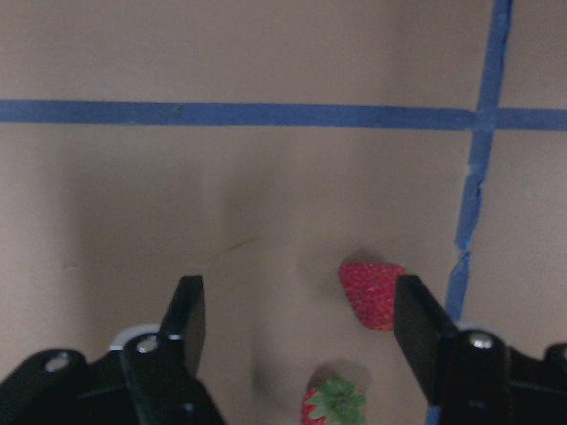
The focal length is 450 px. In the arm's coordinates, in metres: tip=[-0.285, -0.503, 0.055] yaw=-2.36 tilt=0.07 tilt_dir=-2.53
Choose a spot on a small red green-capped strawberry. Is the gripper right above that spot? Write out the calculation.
Small red green-capped strawberry: at (334, 403)
Going straight down, the gripper lands at: (286, 249)
Gap right in the image ≈ 0.023 m
Gap up in the image ≈ -0.073 m
Image right, in the arm's axes = (cos(yaw), sin(yaw)) = (cos(-2.36), sin(-2.36)) = (-0.710, -0.704)
Image up, in the arm's axes = (-sin(yaw), cos(yaw)) = (0.704, -0.710)
Move = gap right × image right + gap up × image up = 0.023 × (-0.710, -0.704) + (-0.073) × (0.704, -0.710) = (-0.068, 0.036) m
Goal = tip + move = (-0.285, -0.503) + (-0.068, 0.036) = (-0.353, -0.467) m
Length of the move = √((-0.068)² + 0.036²) = 0.077 m
Lined up (within 0.02 m)? 0.077 ≥ 0.02, so no
